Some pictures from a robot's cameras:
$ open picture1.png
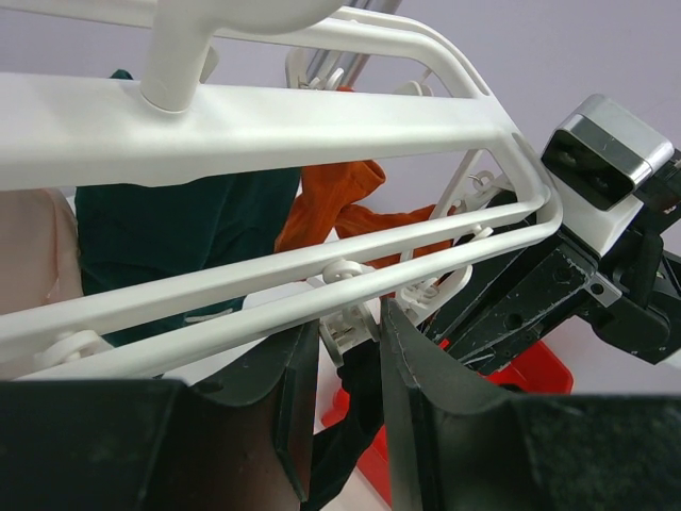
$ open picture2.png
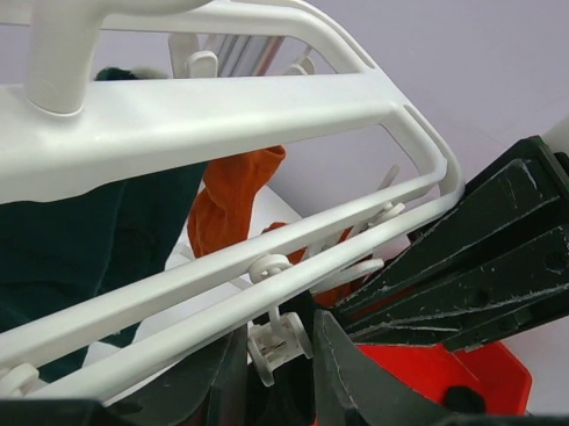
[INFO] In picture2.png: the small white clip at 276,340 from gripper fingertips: 6 mm
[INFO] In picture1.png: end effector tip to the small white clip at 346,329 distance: 8 mm
